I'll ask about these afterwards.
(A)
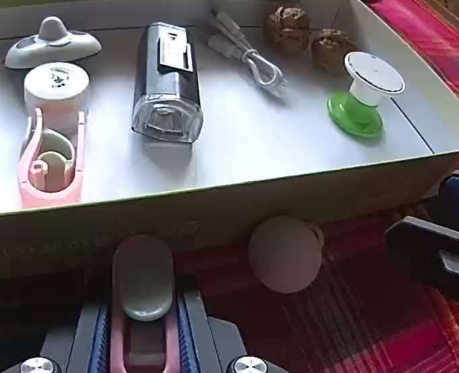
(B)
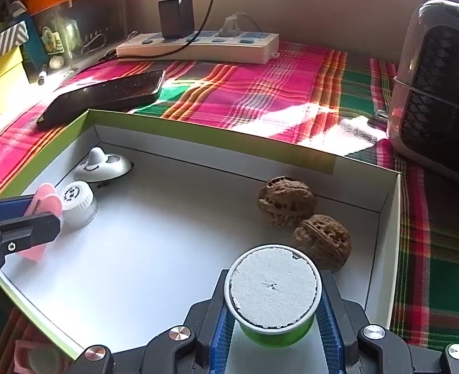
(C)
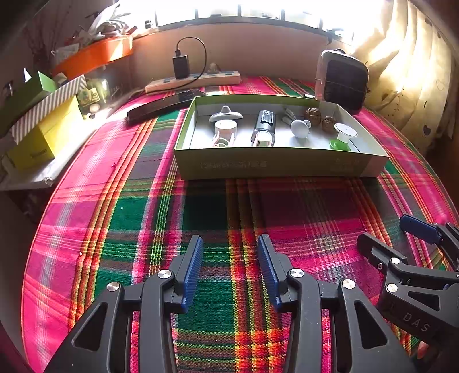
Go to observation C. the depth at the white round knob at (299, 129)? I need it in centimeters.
19.8cm

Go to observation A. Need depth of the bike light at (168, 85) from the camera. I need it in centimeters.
16.0cm

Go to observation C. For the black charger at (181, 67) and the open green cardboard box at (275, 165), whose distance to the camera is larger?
The black charger

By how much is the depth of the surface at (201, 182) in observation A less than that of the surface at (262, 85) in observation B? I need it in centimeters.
12.8cm

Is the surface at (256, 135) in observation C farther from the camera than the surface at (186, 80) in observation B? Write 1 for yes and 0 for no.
0

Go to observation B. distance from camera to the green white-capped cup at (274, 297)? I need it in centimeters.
8.9cm

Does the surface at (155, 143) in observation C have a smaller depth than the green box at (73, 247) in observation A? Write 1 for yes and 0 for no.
0

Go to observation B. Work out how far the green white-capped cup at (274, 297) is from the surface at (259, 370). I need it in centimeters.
4.6cm

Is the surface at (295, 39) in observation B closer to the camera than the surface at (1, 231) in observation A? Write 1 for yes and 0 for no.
0

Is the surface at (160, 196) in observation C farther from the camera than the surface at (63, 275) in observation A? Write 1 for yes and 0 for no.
1

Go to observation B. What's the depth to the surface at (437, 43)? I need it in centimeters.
12.9cm

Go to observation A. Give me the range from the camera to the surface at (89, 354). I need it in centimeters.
8.1cm

